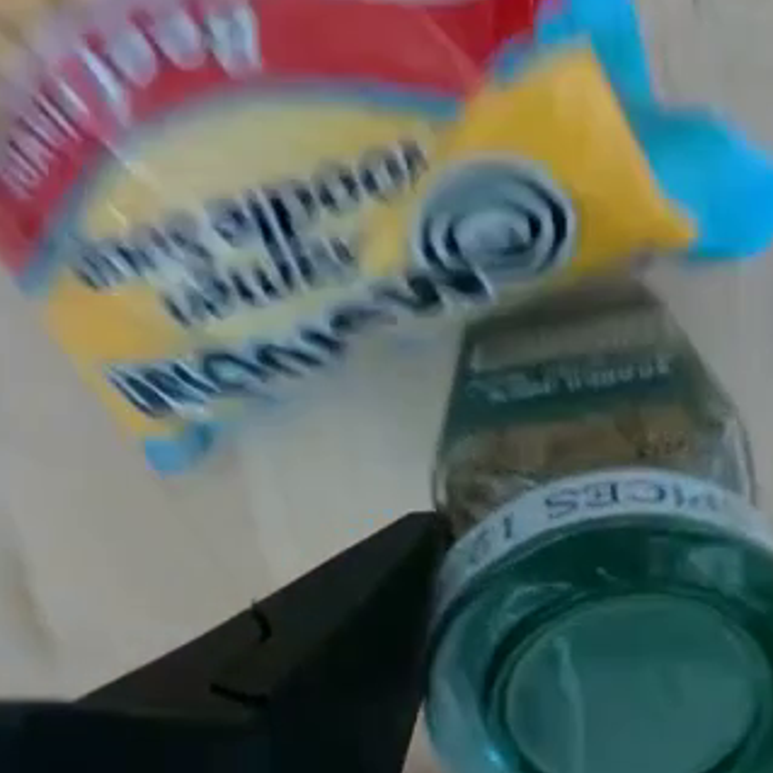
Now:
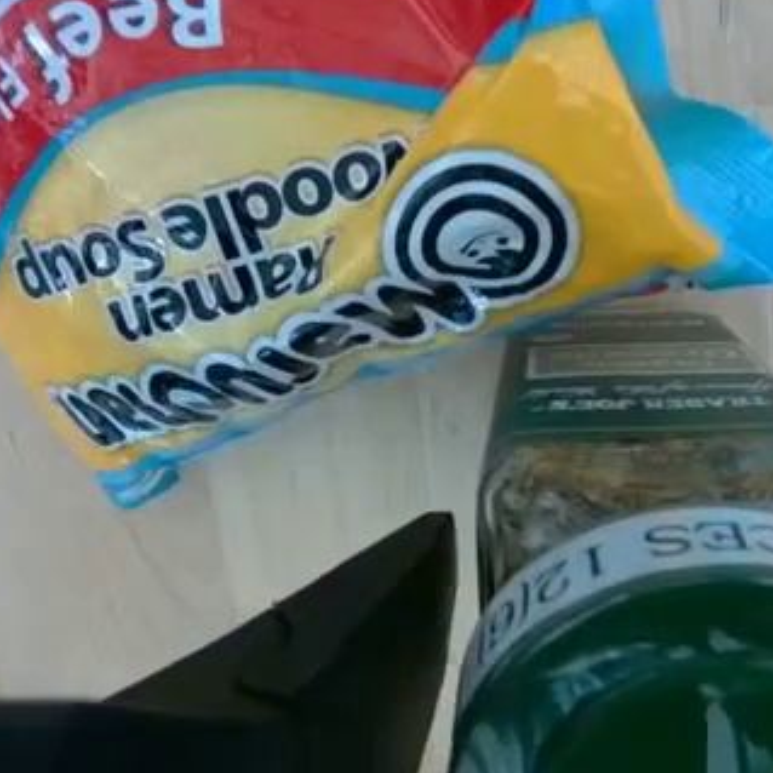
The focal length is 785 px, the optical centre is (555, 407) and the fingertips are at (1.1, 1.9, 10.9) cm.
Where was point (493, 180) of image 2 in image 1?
[503, 182]
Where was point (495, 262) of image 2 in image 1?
[506, 251]
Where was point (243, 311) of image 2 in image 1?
[286, 298]
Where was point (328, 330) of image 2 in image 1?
[360, 313]
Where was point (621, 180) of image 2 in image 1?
[612, 178]
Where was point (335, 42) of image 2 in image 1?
[361, 63]
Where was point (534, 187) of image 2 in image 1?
[538, 187]
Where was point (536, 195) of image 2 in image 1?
[540, 193]
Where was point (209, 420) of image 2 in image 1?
[251, 392]
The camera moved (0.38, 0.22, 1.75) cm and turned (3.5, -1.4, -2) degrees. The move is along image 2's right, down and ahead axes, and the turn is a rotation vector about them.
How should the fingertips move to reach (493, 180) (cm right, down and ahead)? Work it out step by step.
In image 1: (503, 182)
Lens distortion: small
With the camera's turn undone = (503, 182) rotated by (-3.5, 1.4, 2) degrees = (530, 232)
Parallax in y = 232 - 180 = 52 px
Pixels from centre = 232 - 407 = -175 px
Depth = (focal length · move down - pixels from centre · move ahead) / parallax = (785 · 0.22 - (-175) · 1.75) / 52 = (172.7 - (-306.25)) / 52 = 478.95 / 52 = 9.2 cm
Right of the camera = (x - centre x) · depth / focal length = (493 - 555) · 9.2 / 785 = -0.7 cm
Down from the camera = (y - centre y) · depth / focal length = (180 - 407) · 9.2 / 785 = -2.7 cm
From the fingertips = (right, down, depth) - fingertips = (-0.7, -2.7, 9.2) - (1.1, 1.9, 10.9) = (-1.8, -4.6, -1.7) cm
Would closing now pinch that exact spot? no
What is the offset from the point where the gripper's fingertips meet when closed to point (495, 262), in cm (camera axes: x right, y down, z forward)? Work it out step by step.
In image 1: (506, 251)
Lens distortion: small
With the camera's turn undone = (506, 251) rotated by (-3.5, 1.4, 2) degrees = (530, 299)
Parallax in y = 299 - 262 = 37 px
Pixels from centre = 299 - 407 = -108 px
Depth = (focal length · move down - pixels from centre · move ahead) / parallax = (785 · 0.22 - (-108) · 1.75) / 37 = (172.7 - (-189)) / 37 = 361.7 / 37 = 9.8 cm
Right of the camera = (x - centre x) · depth / focal length = (495 - 555) · 9.8 / 785 = -0.7 cm
Down from the camera = (y - centre y) · depth / focal length = (262 - 407) · 9.8 / 785 = -1.8 cm
From the fingertips = (right, down, depth) - fingertips = (-0.7, -1.8, 9.8) - (1.1, 1.9, 10.9) = (-1.8, -3.7, -1.1) cm
Would closing now pinch that exact spot? no
